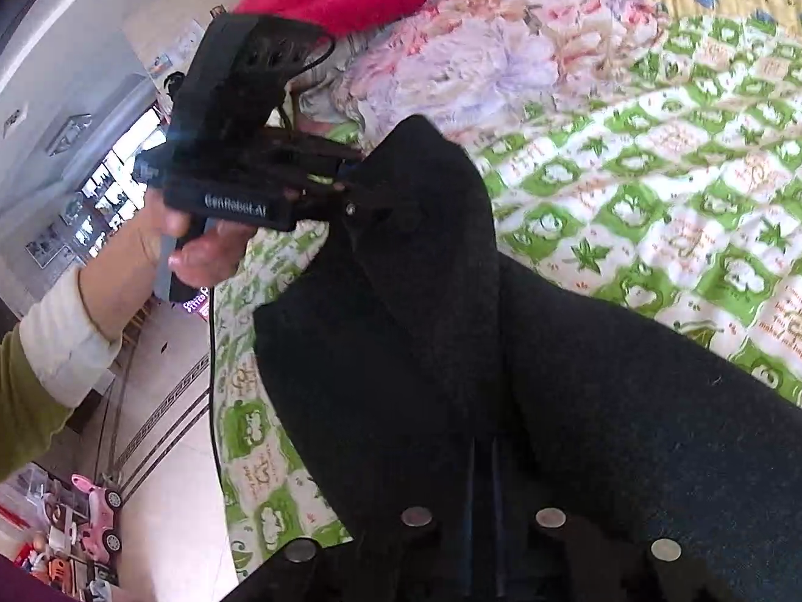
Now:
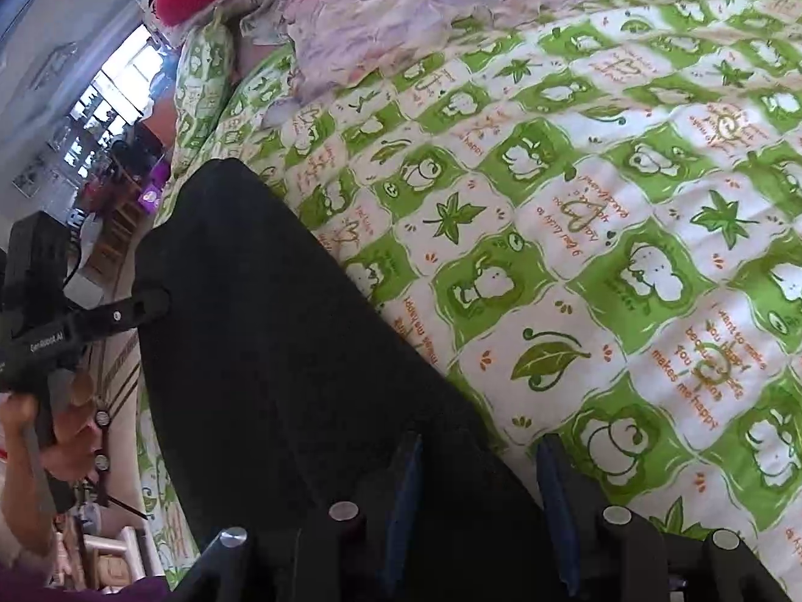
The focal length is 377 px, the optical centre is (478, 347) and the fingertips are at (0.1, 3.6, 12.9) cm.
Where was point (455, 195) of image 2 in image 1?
[584, 240]
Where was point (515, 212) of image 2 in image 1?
[636, 249]
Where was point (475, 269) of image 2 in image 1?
[622, 289]
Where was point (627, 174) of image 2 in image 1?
[706, 214]
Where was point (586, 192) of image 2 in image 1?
[683, 230]
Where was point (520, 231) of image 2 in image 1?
[645, 261]
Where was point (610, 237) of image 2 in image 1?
[709, 258]
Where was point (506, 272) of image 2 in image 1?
[645, 289]
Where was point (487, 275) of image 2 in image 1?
[633, 293]
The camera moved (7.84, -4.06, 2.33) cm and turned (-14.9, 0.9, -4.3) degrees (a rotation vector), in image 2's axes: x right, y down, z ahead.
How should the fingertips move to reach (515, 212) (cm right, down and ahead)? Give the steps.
Same point in image 1: (636, 249)
Lens distortion: too large to triangulate
Depth by eye: about 15.6 cm
Right of the camera: about 1.6 cm
Down from the camera: about -5.9 cm
Offset = (right, down, depth) - fingertips = (1.6, -5.9, 15.6) - (0.1, 3.6, 12.9) = (1.5, -9.5, 2.7) cm
Would closing now pinch that exact spot? no
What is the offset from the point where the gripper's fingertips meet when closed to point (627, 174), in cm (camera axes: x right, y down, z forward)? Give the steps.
Same point in image 1: (706, 214)
Lens distortion: too large to triangulate
Depth by eye: about 14.2 cm
Right of the camera: about 6.5 cm
Down from the camera: about -7.5 cm
Offset = (right, down, depth) - fingertips = (6.5, -7.5, 14.2) - (0.1, 3.6, 12.9) = (6.4, -11.1, 1.3) cm
Would closing now pinch that exact spot? no
